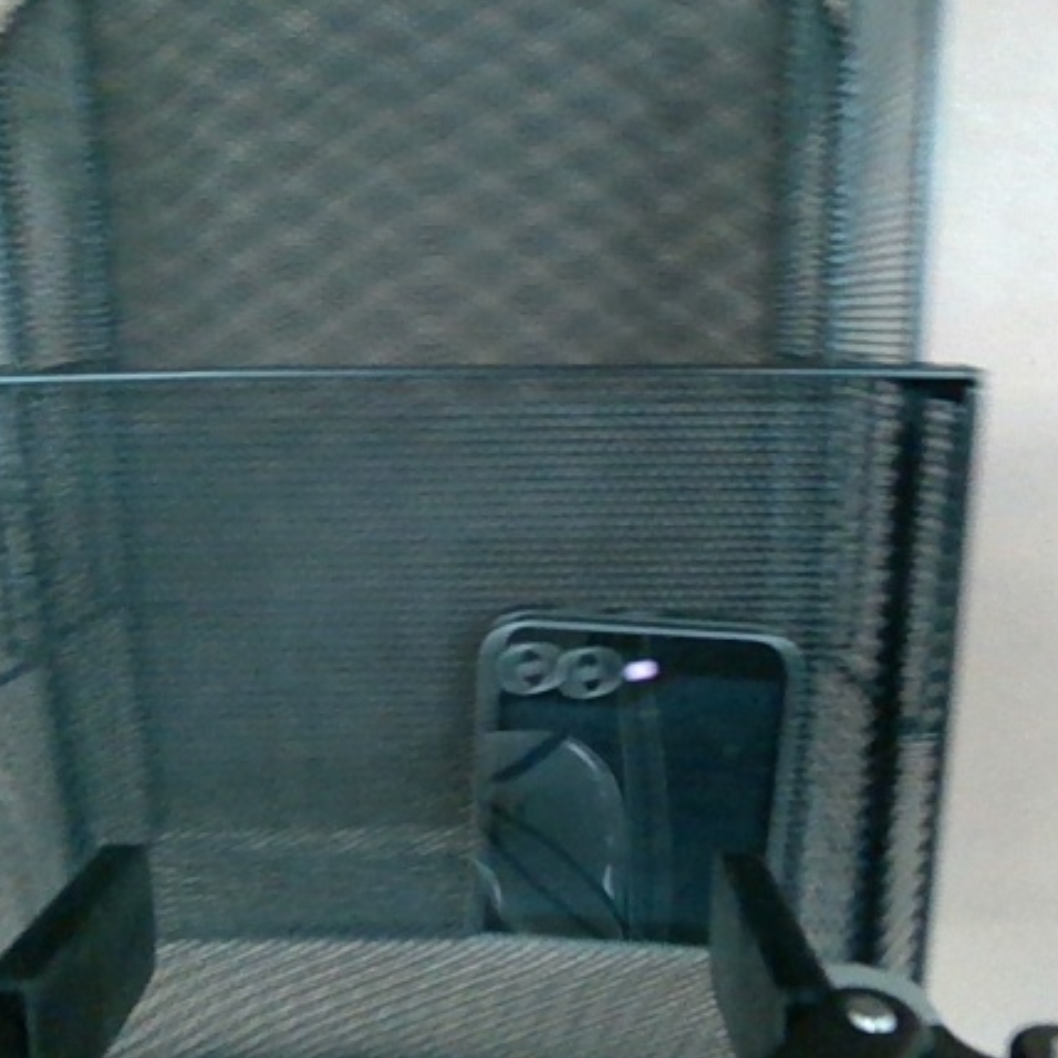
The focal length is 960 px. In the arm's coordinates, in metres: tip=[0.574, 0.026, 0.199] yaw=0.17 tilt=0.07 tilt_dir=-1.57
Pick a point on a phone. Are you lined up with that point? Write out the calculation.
Phone: pixel (633, 734)
Where the gripper would land: (475, 590)
Error right in the image: about 0.041 m
Error up in the image: about -0.002 m
Image right, in the arm's axes = (cos(yaw), sin(yaw)) = (cos(0.17), sin(0.17)) = (0.986, 0.169)
Image up, in the arm's axes = (-sin(yaw), cos(yaw)) = (-0.169, 0.986)
Move = error right * image right + error up * image up = 0.041 * (0.986, 0.169) + (-0.002) * (-0.169, 0.986) = (0.041, 0.005) m
Target = tip + move = (0.574, 0.026) + (0.041, 0.005) = (0.615, 0.031) m
Distance to move = sqrt(0.041^2 + 0.005^2) = 0.041 m
Lined up (within 0.02 m)? 0.041 >= 0.02, so no
